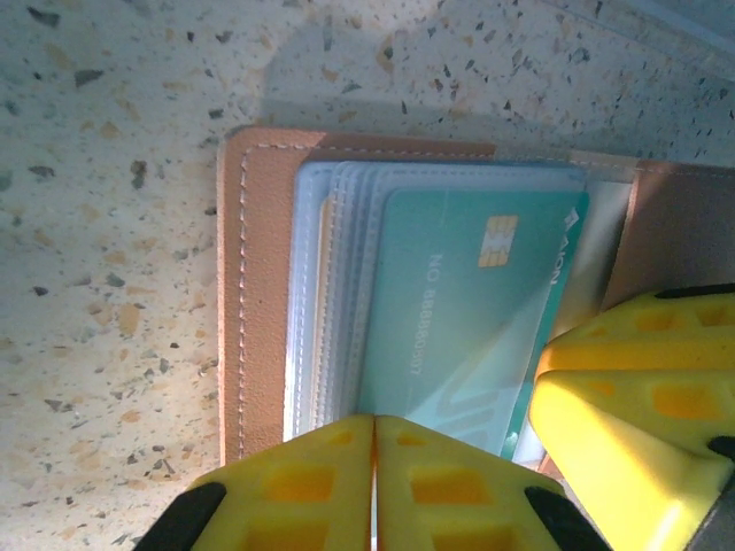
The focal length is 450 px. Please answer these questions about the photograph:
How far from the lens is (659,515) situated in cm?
7.8

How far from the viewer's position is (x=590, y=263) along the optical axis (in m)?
0.114

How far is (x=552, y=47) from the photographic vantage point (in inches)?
3.90

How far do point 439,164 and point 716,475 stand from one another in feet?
0.225

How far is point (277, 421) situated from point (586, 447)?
64mm

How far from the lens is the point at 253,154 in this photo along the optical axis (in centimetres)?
7.1

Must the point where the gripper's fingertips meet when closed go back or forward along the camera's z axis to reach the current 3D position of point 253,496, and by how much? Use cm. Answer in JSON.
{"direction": "back", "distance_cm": 3.2}

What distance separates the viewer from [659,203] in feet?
0.382

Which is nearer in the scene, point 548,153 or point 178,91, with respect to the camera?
point 178,91

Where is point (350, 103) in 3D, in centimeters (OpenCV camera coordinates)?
(-0.3, -3.1, 8.1)

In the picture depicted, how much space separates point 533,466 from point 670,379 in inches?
2.32

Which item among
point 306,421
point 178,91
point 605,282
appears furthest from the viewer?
point 605,282

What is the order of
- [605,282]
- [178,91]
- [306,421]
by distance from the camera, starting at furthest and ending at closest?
1. [605,282]
2. [306,421]
3. [178,91]

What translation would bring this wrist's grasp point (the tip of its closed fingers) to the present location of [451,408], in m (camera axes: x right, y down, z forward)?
(0.019, -0.003, 0.011)

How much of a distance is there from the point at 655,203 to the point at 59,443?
0.143 metres

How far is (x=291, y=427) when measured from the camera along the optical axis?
94mm

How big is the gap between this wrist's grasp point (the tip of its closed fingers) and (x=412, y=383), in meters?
0.014

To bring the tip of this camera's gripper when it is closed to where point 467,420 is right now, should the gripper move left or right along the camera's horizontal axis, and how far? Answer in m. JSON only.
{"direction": "right", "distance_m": 0.024}

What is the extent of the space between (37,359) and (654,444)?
0.344 ft

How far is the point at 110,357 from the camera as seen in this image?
0.250 ft

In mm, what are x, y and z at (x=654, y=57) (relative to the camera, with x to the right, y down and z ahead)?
(76, -57, 117)

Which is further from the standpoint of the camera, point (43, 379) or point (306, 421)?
point (306, 421)

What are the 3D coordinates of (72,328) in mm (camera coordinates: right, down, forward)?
(-48, 9, 72)

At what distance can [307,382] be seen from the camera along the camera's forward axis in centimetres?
8.9

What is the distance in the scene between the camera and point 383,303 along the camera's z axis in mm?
82

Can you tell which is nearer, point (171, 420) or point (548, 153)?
point (171, 420)
